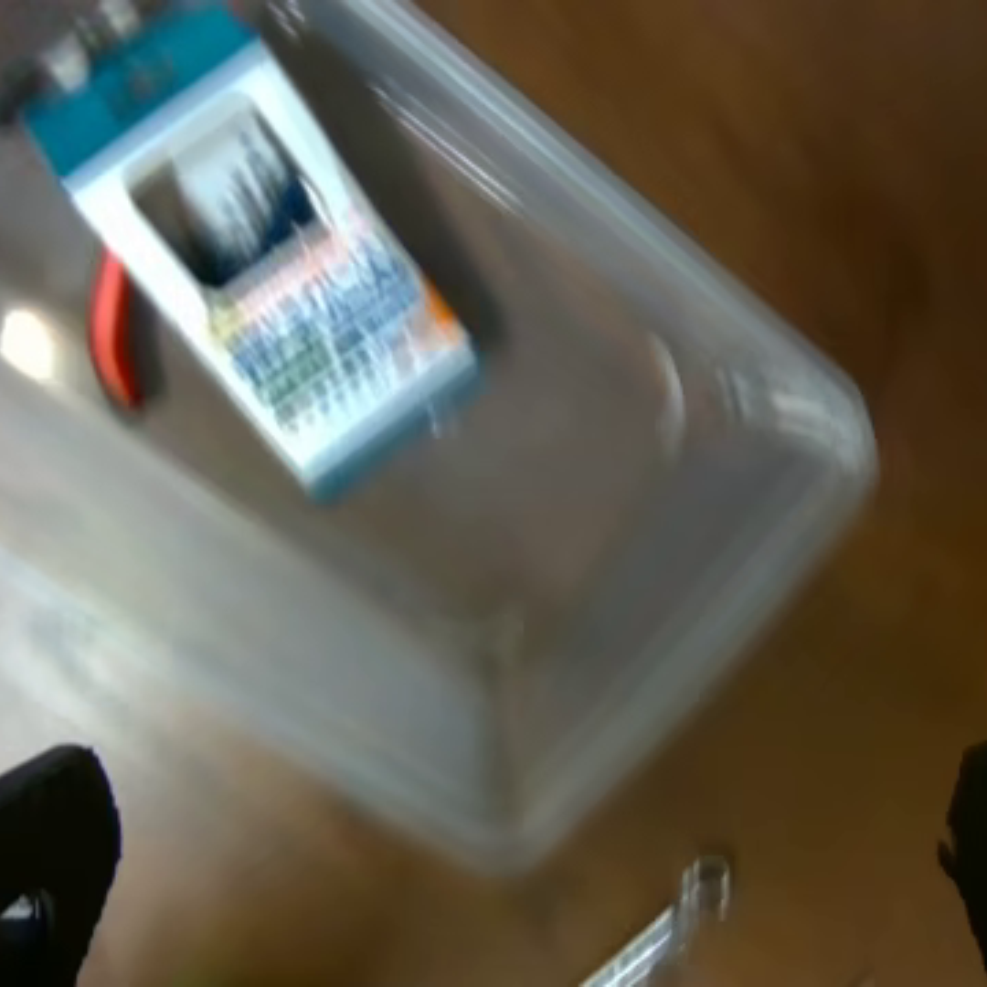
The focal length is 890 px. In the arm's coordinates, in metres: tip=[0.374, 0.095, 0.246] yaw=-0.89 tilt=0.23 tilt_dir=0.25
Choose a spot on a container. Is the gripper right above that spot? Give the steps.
Container: pixel (464, 631)
Going straight down, the gripper lands at: (454, 434)
Offset right in the picture ≈ 0.003 m
Offset up in the picture ≈ -0.084 m
Picture right, in the arm's axes = (cos(yaw), sin(yaw)) = (cos(-0.89), sin(-0.89)) = (0.629, -0.777)
Picture up, in the arm's axes = (-sin(yaw), cos(yaw)) = (0.777, 0.629)
Move = offset right × picture right + offset up × picture up = 0.003 × (0.629, -0.777) + (-0.084) × (0.777, 0.629) = (-0.063, -0.055) m
New position = tip + move = (0.374, 0.095) + (-0.063, -0.055) = (0.311, 0.040) m
Length of the move = √((-0.063)² + (-0.055)²) = 0.084 m
Lined up (within 0.02 m)? 0.084 ≥ 0.02, so no
